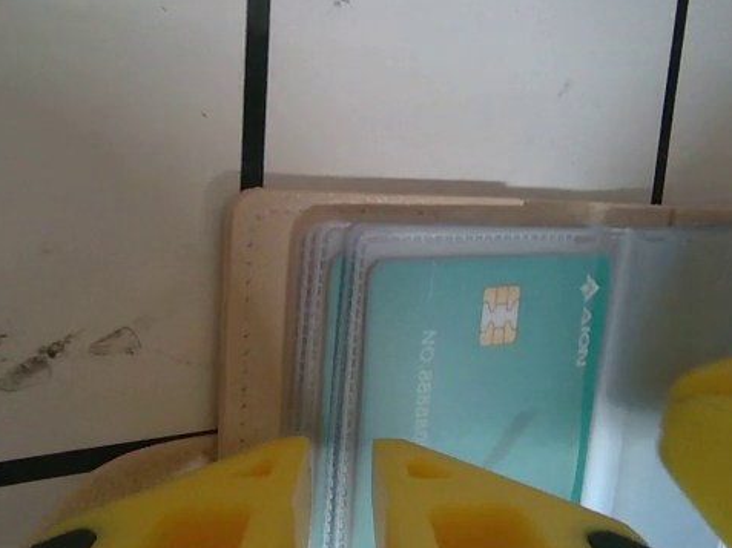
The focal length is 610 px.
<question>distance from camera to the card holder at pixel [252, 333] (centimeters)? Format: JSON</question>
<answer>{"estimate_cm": 9.9}</answer>
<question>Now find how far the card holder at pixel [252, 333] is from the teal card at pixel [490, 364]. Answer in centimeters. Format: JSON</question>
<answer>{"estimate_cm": 4.6}</answer>
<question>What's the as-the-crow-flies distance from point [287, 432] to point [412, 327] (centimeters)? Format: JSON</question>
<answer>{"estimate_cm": 2.8}</answer>
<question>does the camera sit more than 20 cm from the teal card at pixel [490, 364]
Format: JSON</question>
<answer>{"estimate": false}</answer>
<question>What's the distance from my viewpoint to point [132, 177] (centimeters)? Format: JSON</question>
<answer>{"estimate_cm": 8.7}</answer>
